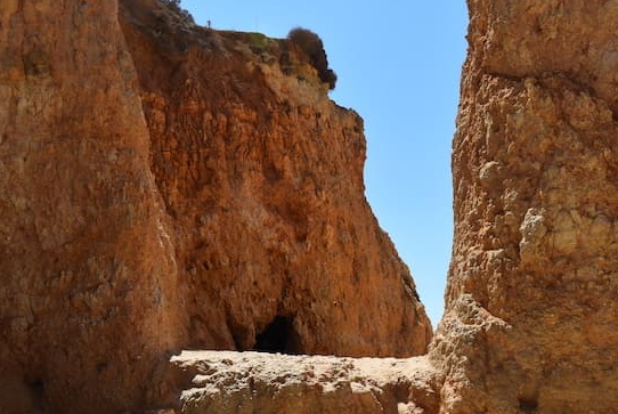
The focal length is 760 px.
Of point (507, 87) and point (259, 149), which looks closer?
point (507, 87)

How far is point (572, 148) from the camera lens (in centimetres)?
702

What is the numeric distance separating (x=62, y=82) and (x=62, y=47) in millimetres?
433

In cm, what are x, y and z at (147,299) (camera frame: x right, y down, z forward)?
(-182, 104, 860)

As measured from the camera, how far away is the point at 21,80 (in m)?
8.65

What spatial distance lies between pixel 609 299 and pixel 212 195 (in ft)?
25.5

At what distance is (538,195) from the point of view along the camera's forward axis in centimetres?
708

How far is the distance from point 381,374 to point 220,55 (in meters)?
8.14

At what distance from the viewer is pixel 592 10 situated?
719 cm

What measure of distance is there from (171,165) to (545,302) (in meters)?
7.55

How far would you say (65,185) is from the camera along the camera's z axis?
28.4ft

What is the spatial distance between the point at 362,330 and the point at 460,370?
8.31 m

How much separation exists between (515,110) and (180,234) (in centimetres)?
638

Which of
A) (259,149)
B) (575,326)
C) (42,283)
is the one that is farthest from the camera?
(259,149)

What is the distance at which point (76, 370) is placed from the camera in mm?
8092

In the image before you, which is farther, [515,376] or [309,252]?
[309,252]

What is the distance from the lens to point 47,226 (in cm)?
846

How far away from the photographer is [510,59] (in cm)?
777

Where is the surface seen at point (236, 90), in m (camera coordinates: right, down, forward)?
(-1.35, -2.17, 14.40)

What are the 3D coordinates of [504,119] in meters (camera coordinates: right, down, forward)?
(1.93, -0.87, 7.58)

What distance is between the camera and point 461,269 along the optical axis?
7720mm

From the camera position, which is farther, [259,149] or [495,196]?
[259,149]

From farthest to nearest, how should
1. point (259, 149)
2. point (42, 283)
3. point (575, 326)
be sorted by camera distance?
point (259, 149) → point (42, 283) → point (575, 326)
